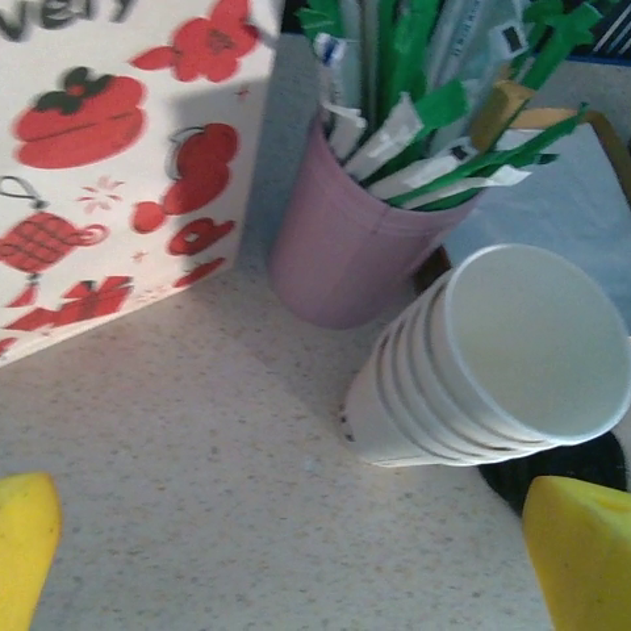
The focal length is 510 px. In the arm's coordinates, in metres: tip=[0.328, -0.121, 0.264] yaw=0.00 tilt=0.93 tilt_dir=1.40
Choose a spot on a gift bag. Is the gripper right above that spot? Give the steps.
Gift bag: pixel (59, 147)
Spot straight below the gripper: (202, 538)
Gap right in the image: about -0.078 m
Gap up in the image: about 0.138 m
Image right, in the arm's axes = (cos(yaw), sin(yaw)) = (cos(0.00), sin(0.00)) = (1.000, 0.000)
Image up, in the arm's axes = (-sin(yaw), cos(yaw)) = (0.000, 1.000)
Move = gap right * image right + gap up * image up = -0.078 * (1.000, 0.000) + 0.138 * (0.000, 1.000) = (-0.078, 0.138) m
New position = tip + move = (0.328, -0.121) + (-0.078, 0.138) = (0.250, 0.017) m
Length of the move = sqrt((-0.078)^2 + 0.138^2) = 0.159 m
Lined up (within 0.02 m)? 0.159 >= 0.02, so no
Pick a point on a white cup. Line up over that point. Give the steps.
White cup: pixel (533, 351)
Spot straight below the gripper: (202, 538)
Gap right in the image: about 0.145 m
Gap up in the image: about 0.082 m
Image right, in the arm's axes = (cos(yaw), sin(yaw)) = (cos(0.00), sin(0.00)) = (1.000, 0.000)
Image up, in the arm's axes = (-sin(yaw), cos(yaw)) = (0.000, 1.000)
Move = gap right * image right + gap up * image up = 0.145 * (1.000, 0.000) + 0.082 * (0.000, 1.000) = (0.145, 0.082) m
New position = tip + move = (0.328, -0.121) + (0.145, 0.082) = (0.473, -0.039) m
Length of the move = sqrt(0.145^2 + 0.082^2) = 0.167 m
Lined up already (within 0.02 m)? 0.167 >= 0.02, so no
